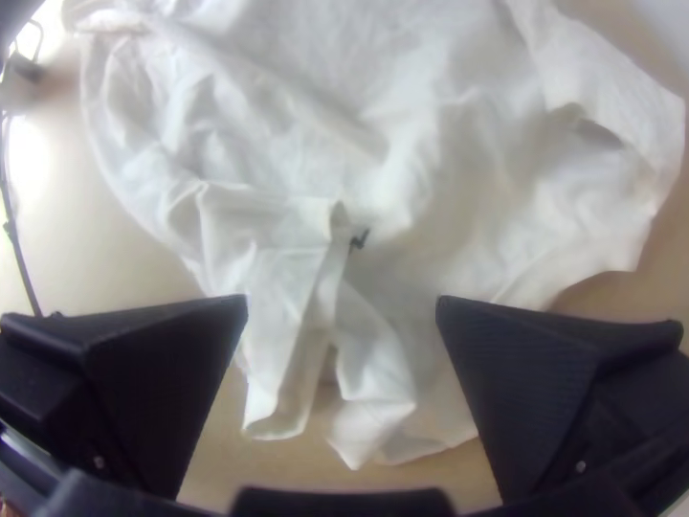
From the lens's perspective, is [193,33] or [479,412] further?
[193,33]

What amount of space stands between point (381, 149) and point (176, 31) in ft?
0.760

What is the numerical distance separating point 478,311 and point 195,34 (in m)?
0.303

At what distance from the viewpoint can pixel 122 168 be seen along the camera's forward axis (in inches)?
8.42

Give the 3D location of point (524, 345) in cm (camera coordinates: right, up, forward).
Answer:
(4.0, -2.1, 6.5)

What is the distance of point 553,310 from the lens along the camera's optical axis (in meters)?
0.201

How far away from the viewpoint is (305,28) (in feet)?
0.699

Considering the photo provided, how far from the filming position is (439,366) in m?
0.198

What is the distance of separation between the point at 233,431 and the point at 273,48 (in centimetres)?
29.9

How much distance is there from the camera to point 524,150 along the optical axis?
191 mm

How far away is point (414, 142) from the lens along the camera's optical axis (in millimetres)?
184

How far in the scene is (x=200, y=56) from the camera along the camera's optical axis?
0.210 metres

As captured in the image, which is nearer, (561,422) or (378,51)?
(561,422)

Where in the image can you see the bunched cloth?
[286, 220]

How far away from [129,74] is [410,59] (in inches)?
10.29

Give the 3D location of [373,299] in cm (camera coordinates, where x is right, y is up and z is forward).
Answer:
(1.7, -2.3, 18.8)

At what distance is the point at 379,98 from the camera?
0.209 m

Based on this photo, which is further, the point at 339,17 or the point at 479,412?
the point at 339,17
